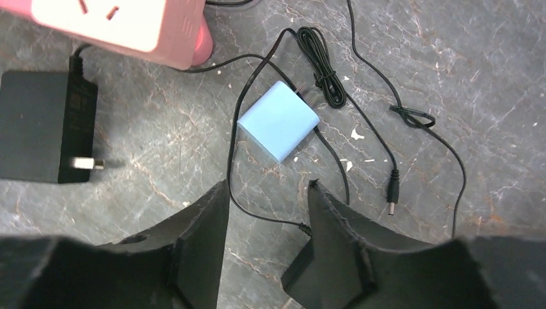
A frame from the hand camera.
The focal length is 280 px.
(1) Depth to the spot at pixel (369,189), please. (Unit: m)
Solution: 0.22 meters
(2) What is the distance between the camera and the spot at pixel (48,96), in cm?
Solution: 18 centimeters
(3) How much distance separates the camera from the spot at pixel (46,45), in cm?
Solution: 21 centimeters
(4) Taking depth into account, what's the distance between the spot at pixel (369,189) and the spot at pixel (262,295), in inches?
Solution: 5 inches
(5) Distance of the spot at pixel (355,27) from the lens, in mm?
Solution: 225 millimeters
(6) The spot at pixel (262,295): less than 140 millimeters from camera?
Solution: no
